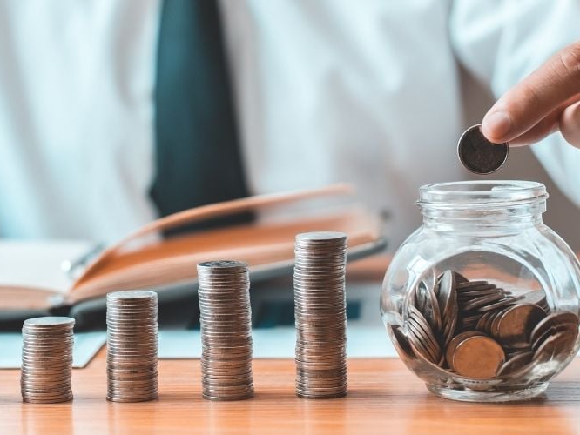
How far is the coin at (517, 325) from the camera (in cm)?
84.1
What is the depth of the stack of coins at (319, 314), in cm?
87.3
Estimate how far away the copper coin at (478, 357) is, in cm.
84.4
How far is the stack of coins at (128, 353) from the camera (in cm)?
87.8
